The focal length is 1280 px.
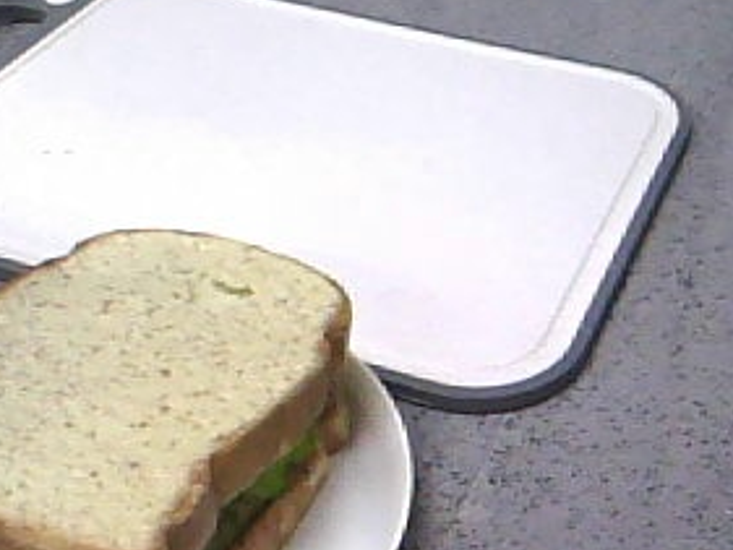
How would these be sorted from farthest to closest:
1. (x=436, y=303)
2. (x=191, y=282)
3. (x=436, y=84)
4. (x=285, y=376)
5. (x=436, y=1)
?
(x=436, y=1)
(x=436, y=84)
(x=436, y=303)
(x=191, y=282)
(x=285, y=376)

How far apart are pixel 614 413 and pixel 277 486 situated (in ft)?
0.432

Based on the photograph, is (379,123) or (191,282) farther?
(379,123)

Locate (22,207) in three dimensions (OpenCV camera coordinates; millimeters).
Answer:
(-139, -27, 524)

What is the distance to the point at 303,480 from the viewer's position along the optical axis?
1.272ft

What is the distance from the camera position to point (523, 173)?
1.790 ft

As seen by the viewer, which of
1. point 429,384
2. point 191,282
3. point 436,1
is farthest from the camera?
point 436,1

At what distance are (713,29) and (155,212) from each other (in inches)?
12.38

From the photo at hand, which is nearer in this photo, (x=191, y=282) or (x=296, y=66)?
(x=191, y=282)

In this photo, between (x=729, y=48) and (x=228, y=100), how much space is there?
25.2 centimetres

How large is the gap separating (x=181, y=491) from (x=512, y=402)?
0.154m

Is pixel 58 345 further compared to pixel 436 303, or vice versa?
pixel 436 303

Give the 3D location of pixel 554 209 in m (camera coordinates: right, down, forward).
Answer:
(0.077, -0.026, 0.524)

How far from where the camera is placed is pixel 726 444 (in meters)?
0.428

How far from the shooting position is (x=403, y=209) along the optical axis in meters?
0.525

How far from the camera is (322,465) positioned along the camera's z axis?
398 millimetres

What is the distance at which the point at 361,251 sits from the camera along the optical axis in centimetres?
50.3

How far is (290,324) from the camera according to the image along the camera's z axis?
379 millimetres

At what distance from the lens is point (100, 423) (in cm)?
34.1

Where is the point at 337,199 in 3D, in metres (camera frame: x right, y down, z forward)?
(-0.012, -0.031, 0.530)

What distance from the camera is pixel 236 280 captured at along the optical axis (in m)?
0.401

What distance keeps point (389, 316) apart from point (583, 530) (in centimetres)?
11.4

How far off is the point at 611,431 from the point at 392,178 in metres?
0.161
